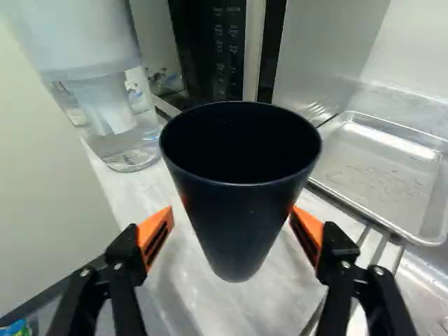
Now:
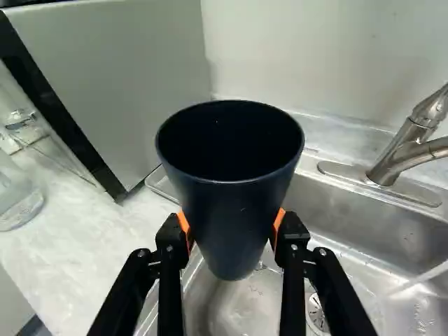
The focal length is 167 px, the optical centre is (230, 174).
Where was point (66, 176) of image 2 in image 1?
hidden
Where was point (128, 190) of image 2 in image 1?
hidden
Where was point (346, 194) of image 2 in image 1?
out of view
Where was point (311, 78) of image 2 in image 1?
out of view
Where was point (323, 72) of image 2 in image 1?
out of view
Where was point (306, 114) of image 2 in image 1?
out of view
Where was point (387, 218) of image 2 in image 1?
out of view
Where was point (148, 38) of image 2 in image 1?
out of view
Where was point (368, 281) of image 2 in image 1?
out of view
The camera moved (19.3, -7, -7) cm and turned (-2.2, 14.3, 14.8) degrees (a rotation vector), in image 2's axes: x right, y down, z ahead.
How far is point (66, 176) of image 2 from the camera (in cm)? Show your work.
In image 1: hidden, so can't triangulate
Depth by eye ≈ 42.8 cm
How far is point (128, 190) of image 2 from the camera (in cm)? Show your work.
In image 1: hidden, so can't triangulate
Depth by eye ≈ 35.5 cm
